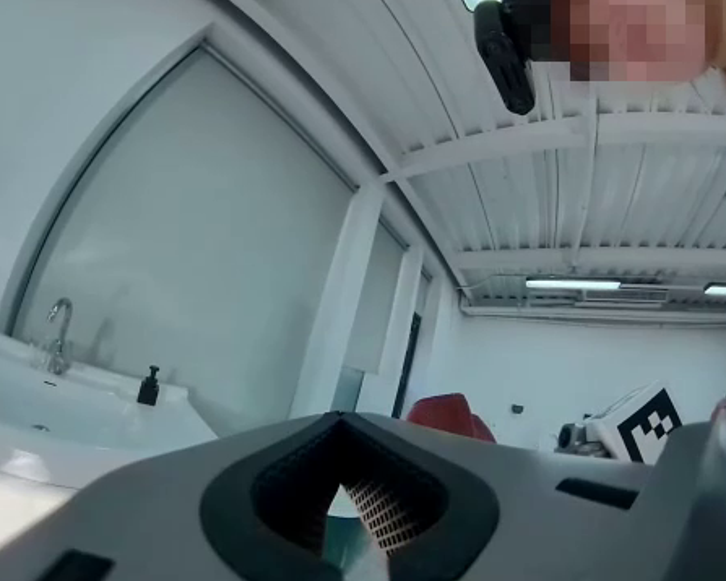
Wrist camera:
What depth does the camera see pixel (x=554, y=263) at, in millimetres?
From where the picture was taken, pixel (x=554, y=263) is about 2893 millimetres away.
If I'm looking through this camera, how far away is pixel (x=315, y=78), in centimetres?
The distance between the lens and pixel (x=315, y=78) is 136.6 centimetres.
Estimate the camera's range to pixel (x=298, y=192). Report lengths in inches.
The z-distance from the camera to pixel (x=298, y=192) is 65.0 inches.
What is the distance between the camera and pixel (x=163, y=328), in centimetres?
The z-distance from the camera to pixel (x=163, y=328) is 91.5 centimetres.
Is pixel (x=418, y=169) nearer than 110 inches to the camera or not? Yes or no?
Yes.
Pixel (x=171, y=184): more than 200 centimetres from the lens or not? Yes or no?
No.
